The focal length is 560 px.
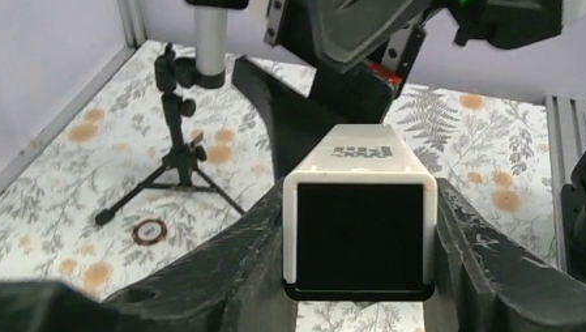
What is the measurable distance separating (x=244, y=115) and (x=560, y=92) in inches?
20.52

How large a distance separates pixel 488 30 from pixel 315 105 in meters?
0.13

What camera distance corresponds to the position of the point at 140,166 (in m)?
0.81

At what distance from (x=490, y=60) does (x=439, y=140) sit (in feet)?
0.58

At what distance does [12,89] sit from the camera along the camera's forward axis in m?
0.81

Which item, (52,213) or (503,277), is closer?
(503,277)

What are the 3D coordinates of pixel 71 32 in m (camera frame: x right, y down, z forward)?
(-0.333, -0.206, 0.897)

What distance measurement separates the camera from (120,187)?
78.1 cm

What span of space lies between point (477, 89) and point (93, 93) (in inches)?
24.64

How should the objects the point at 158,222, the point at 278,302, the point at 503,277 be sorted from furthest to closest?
the point at 158,222, the point at 278,302, the point at 503,277

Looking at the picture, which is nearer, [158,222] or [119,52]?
[158,222]

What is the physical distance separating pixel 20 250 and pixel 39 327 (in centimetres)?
74.3

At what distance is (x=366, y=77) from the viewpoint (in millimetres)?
310

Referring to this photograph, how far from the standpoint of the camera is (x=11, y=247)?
2.352 feet

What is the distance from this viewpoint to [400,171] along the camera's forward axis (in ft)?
0.36

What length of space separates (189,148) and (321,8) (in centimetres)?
50.7

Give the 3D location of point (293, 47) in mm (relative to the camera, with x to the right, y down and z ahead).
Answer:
(1, -73, 347)

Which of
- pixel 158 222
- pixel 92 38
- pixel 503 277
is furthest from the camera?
pixel 92 38

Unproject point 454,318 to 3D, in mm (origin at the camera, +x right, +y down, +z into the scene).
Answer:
(27, 26, 94)

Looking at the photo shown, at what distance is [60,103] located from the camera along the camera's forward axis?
91.2cm

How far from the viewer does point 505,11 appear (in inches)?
13.62

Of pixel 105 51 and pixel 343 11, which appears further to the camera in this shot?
pixel 105 51

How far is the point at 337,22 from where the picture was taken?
0.23 m
